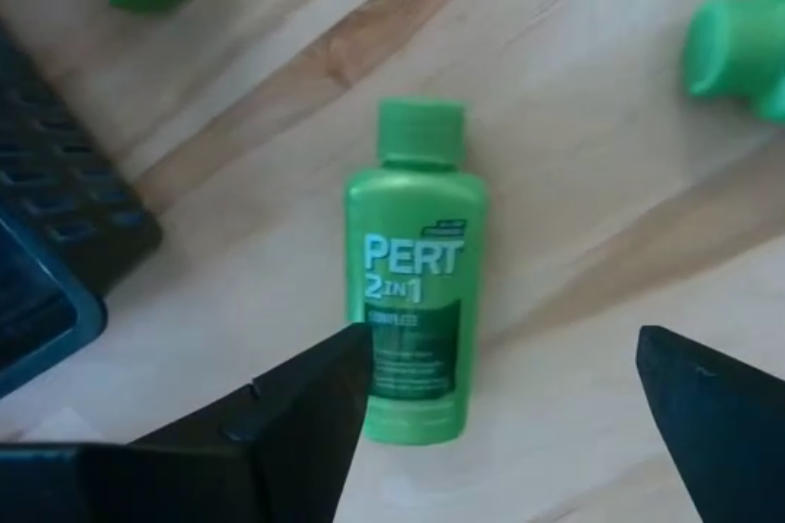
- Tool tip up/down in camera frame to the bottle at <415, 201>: Up
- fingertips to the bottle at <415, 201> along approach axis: 2.0 cm
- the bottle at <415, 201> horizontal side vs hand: Left
